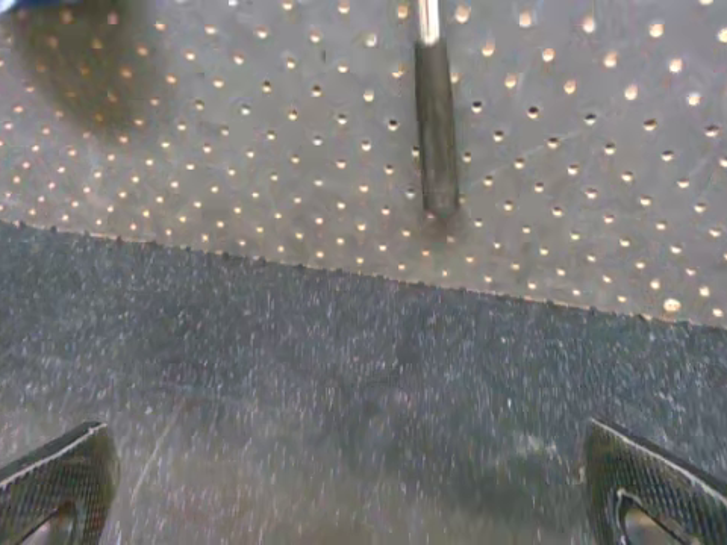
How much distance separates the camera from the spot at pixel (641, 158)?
238 mm or so.

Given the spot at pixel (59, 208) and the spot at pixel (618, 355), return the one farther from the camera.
It would be the spot at pixel (59, 208).

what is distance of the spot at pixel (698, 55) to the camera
The spot at pixel (698, 55) sits about 207 mm away.

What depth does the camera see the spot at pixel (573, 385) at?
The camera is 263 mm from the spot at pixel (573, 385).

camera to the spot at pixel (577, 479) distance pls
It's roughly 229 mm from the lens.

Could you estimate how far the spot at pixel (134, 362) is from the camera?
Its depth is about 267 mm.

